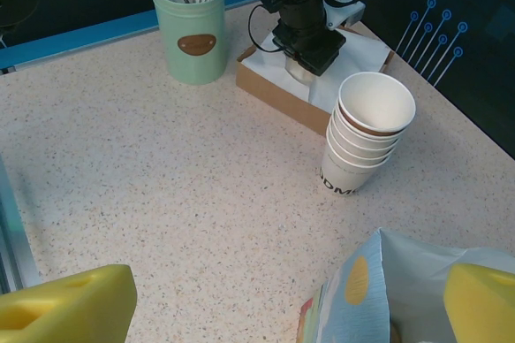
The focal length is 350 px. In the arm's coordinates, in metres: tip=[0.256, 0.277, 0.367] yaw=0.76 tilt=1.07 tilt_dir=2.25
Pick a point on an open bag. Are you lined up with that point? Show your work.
Open bag: at (353, 312)
Spot straight below the gripper: below the image
Offset right in the image ≈ 0.057 m
Offset up in the image ≈ 0.015 m
Image right, in the arm's axes = (cos(yaw), sin(yaw)) = (cos(0.76), sin(0.76)) = (0.725, 0.689)
Image up, in the arm's axes = (-sin(yaw), cos(yaw)) = (-0.689, 0.725)
Move = offset right * image right + offset up * image up = 0.057 * (0.725, 0.689) + 0.015 * (-0.689, 0.725) = (0.031, 0.050) m
Target = tip + move = (0.256, 0.277) + (0.031, 0.050) = (0.287, 0.327) m
Distance to move = sqrt(0.031^2 + 0.050^2) = 0.059 m
Lined up (within 0.02 m)? 0.059 >= 0.02, so no
